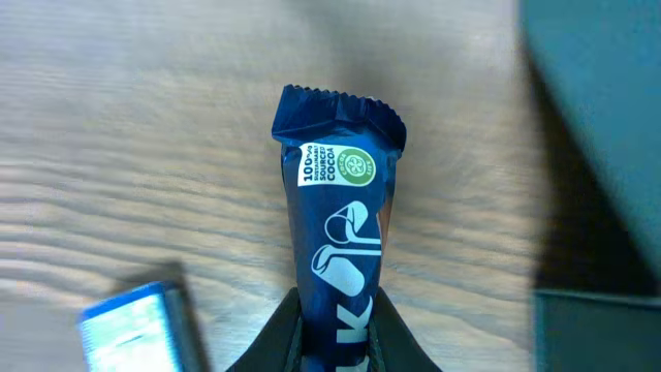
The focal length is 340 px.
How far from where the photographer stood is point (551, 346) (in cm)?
16.6

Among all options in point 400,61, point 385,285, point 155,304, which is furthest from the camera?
point 400,61

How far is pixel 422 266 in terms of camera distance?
0.182 m

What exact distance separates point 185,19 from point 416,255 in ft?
0.683

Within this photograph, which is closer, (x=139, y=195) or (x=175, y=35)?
(x=139, y=195)

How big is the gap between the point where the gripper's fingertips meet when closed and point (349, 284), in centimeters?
2.7

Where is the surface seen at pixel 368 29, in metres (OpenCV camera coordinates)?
(0.022, -0.101, 0.215)

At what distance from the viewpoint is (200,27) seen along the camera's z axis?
0.710 ft

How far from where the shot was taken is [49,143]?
0.199 meters

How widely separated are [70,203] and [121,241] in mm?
39

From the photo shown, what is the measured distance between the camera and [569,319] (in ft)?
0.512

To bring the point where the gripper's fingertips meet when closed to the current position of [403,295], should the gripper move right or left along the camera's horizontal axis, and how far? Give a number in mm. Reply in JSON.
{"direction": "right", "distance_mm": 38}

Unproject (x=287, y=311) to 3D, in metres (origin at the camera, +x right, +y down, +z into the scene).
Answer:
(-0.010, 0.028, 0.076)

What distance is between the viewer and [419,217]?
0.188m

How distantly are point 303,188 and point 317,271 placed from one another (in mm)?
18

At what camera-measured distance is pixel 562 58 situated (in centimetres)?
20.0

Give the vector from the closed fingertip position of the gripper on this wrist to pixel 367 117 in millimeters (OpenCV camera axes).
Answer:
(9, -51, -12)

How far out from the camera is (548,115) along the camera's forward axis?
0.201 metres

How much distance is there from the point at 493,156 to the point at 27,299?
27.1 centimetres

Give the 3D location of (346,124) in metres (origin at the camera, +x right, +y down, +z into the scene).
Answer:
(0.003, -0.015, 0.081)

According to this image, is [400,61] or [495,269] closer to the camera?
[495,269]

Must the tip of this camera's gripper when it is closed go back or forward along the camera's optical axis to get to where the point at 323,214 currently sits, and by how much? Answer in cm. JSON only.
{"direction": "back", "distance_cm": 2.2}

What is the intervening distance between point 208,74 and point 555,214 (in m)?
0.221

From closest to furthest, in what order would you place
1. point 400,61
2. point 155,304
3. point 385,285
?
1. point 155,304
2. point 385,285
3. point 400,61

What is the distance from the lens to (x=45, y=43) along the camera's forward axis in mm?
215

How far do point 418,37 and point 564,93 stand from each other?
0.091 metres

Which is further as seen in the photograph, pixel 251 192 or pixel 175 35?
pixel 175 35
